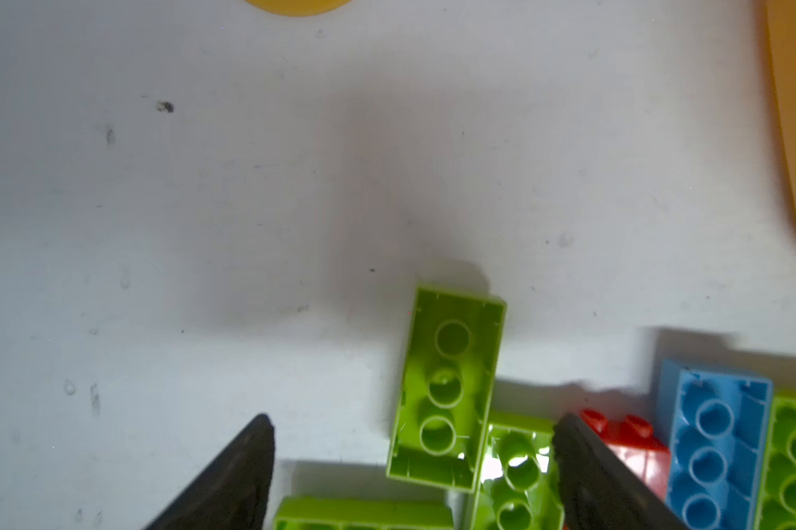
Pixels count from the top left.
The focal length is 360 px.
### If you packed items into a bag while scanning the picture left to right, would the green brick located at <454, 336> go in after the green lego located at <315, 524>?
yes

### If the picture loses rows of pixels from its bottom, does the green brick located at <454, 336> outlast the red lego located at <630, 439>?
yes

### From the camera's view, the green brick located at <454, 336> is on which side of the red lego located at <630, 439>: right or left?
left

### Which side edge, right or left, could the red lego located at <630, 439> reach only after the longer sideways trip?
left

